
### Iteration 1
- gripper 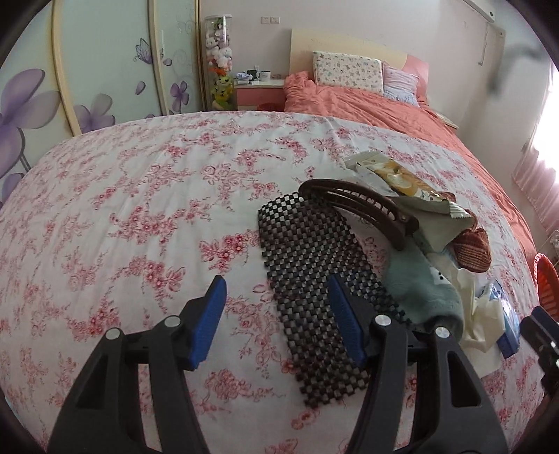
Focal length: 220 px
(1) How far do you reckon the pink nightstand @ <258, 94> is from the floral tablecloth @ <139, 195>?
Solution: About 174.6 cm.
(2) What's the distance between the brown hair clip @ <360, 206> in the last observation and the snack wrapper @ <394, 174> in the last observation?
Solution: About 6.1 cm.

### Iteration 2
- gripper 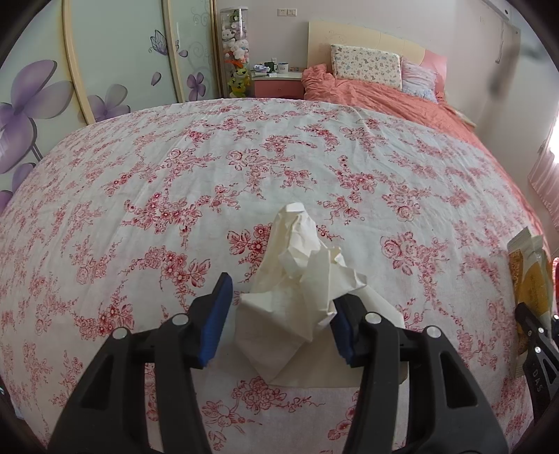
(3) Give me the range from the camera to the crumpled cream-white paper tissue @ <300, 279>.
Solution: About 8.6 cm.
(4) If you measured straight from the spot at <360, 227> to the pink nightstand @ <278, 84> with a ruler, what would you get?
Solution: About 179.3 cm.

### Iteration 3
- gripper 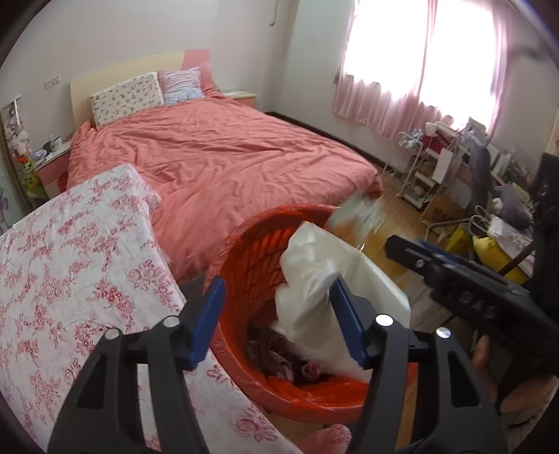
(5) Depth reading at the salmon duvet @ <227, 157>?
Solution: About 89.7 cm.
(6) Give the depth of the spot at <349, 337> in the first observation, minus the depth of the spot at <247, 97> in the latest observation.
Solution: -196.3 cm.
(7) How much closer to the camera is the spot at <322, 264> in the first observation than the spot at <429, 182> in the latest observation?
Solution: 130.6 cm.
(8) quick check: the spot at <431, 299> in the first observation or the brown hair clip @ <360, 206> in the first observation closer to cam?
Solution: The spot at <431, 299> in the first observation.
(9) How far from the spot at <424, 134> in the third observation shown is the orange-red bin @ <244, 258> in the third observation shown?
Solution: About 188.3 cm.
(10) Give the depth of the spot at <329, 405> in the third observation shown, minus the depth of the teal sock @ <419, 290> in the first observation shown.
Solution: 2.6 cm.
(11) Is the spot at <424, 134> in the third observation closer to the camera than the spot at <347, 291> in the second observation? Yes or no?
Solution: No.
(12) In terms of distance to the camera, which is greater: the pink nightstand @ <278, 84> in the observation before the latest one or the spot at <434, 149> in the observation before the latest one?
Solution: The pink nightstand @ <278, 84> in the observation before the latest one.
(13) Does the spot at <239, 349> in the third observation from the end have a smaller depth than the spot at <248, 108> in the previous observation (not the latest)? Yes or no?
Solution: Yes.
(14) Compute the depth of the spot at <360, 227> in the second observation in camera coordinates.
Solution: About 15.5 cm.
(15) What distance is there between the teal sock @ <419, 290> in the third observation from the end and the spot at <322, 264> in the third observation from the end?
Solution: About 7.4 cm.
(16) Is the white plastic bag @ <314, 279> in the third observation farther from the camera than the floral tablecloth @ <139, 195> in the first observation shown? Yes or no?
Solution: No.
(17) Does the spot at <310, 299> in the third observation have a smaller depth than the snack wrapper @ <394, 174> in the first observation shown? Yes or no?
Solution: Yes.
